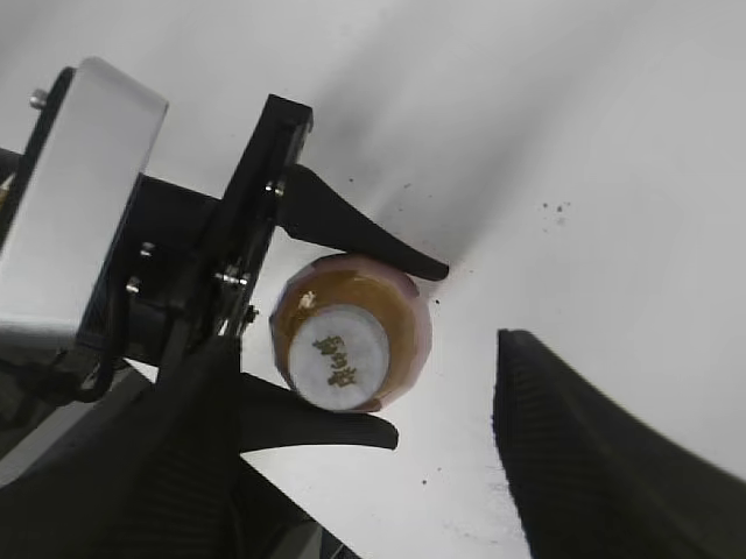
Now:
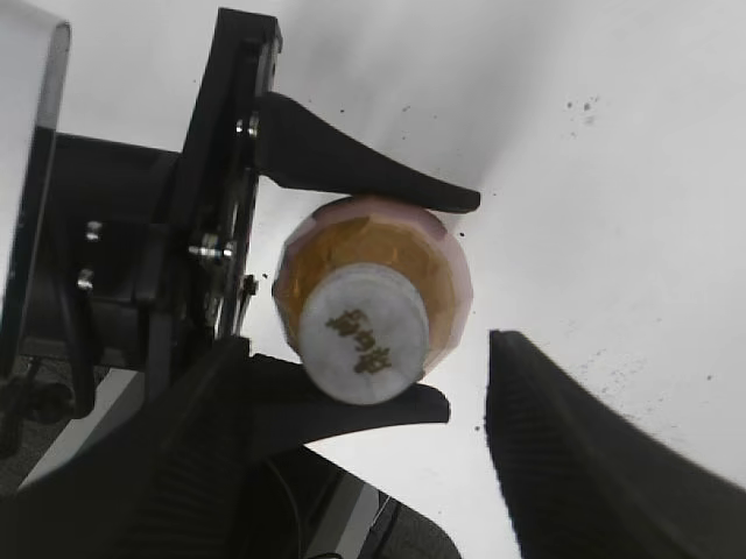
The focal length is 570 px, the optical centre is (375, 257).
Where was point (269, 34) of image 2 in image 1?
[304, 118]
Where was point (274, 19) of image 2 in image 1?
[310, 108]
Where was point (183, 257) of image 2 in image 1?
[207, 282]
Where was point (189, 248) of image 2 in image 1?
[215, 274]
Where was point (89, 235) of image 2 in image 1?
[142, 252]
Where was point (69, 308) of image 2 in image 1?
[114, 305]
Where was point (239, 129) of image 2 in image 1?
[268, 188]
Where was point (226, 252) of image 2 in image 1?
[242, 281]
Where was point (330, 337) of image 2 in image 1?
[314, 354]
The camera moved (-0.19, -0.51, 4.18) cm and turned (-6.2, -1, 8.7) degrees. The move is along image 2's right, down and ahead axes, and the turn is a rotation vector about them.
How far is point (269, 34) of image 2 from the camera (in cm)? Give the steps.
Same point in image 1: (304, 118)
Lens distortion: small
With the camera's turn undone = (304, 118) rotated by (6.2, 1, -8.7) degrees = (286, 63)
Parallax in y = 63 - 34 = 29 px
Pixels from centre = 63 - 257 = -194 px
Depth = (focal length * move down - pixels from centre * move ahead) / parallax = (570 * (-0.51) - (-194) * 4.18) / 29 = (-290.7 - (-810.92)) / 29 = 520.22 / 29 = 17.9 cm
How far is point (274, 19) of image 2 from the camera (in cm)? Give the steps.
Same point in image 1: (310, 108)
Lens distortion: small
With the camera's turn undone = (310, 108) rotated by (6.2, 1, -8.7) degrees = (291, 52)
Parallax in y = 52 - 19 = 33 px
Pixels from centre = 52 - 257 = -205 px
Depth = (focal length * move down - pixels from centre * move ahead) / parallax = (570 * (-0.51) - (-205) * 4.18) / 33 = (-290.7 - (-856.9)) / 33 = 566.2 / 33 = 17.2 cm
